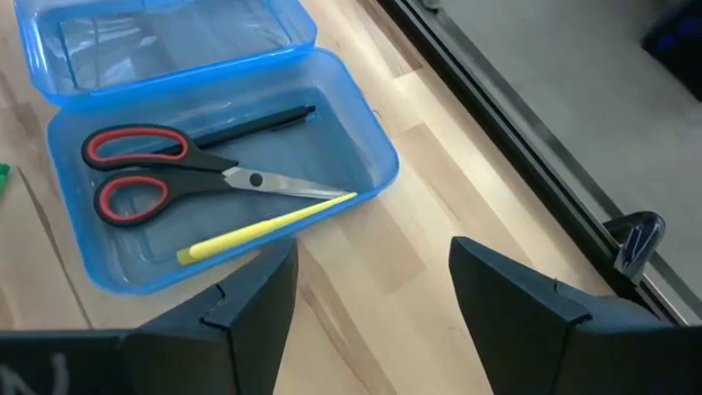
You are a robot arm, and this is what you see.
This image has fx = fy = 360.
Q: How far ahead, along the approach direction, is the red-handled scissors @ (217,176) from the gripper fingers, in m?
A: approximately 0.156 m
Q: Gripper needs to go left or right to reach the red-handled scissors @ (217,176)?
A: left
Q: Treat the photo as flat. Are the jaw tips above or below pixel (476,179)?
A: below
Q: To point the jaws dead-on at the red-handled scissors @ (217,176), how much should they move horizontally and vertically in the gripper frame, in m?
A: left 0.108 m and down 0.023 m
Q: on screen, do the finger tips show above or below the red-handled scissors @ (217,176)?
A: below
